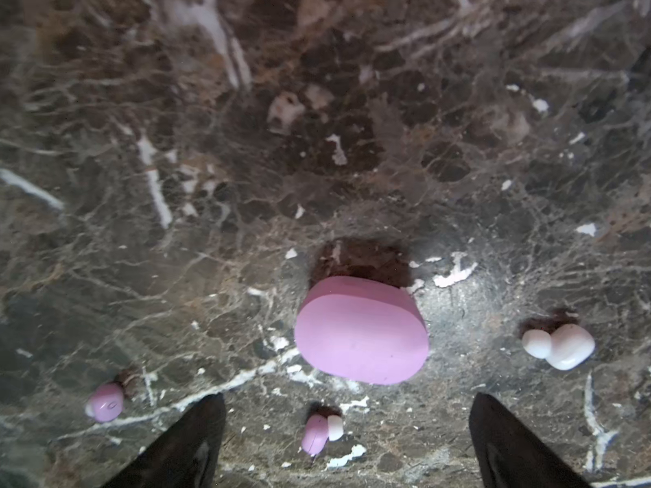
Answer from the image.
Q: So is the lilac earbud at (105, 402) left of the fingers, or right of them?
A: left
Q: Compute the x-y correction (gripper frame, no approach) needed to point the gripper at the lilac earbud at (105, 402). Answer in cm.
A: left: 14.4 centimetres; down: 6.2 centimetres
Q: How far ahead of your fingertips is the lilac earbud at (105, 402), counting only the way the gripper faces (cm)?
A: 5.0 centimetres
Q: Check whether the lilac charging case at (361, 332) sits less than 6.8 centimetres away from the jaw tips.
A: yes
